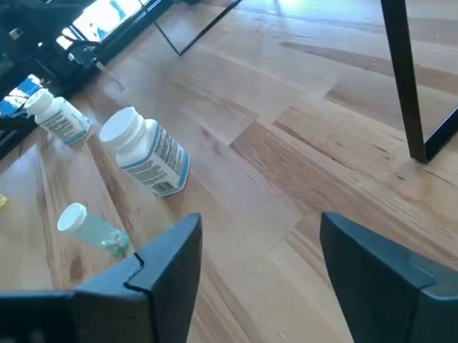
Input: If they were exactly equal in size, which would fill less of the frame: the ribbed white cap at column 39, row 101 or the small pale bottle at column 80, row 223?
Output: the ribbed white cap
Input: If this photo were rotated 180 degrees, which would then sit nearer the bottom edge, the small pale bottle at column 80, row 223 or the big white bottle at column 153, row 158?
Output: the big white bottle
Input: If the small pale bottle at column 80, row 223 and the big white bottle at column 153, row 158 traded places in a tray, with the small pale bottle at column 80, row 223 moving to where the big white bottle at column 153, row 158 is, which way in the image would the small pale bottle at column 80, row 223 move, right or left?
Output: right
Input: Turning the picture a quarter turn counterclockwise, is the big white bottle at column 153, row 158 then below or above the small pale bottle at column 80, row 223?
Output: above
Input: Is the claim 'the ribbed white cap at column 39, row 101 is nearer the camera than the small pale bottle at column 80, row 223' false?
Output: yes
